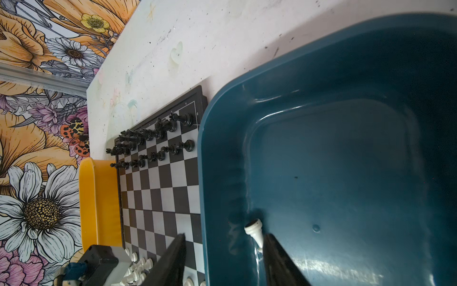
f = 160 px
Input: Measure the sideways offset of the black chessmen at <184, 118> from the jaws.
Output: To be in line with the black chessmen at <184, 118>, the fingertips should slide 5.0 cm left.
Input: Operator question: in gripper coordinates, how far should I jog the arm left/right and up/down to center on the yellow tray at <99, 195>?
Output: In gripper coordinates, pointing the fingers straight at the yellow tray at <99, 195> calls for a shift of 28.0 cm left and 15.8 cm down.
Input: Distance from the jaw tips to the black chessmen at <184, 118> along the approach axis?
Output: Only counting the approach direction, the black chessmen at <184, 118> is forward of the fingertip plane by 15.1 cm.
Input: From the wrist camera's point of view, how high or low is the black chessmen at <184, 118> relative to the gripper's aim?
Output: In the wrist camera image, the vertical offset of the black chessmen at <184, 118> from the gripper's pointing line is 2.7 cm up.
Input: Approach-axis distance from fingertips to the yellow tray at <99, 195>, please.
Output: The along-axis distance from the fingertips to the yellow tray at <99, 195> works out to 22.5 cm.
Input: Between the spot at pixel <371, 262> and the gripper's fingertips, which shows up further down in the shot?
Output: The spot at pixel <371, 262> is further down in the shot.
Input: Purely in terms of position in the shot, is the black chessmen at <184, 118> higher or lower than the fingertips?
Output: In the shot, the black chessmen at <184, 118> appears higher than the fingertips.
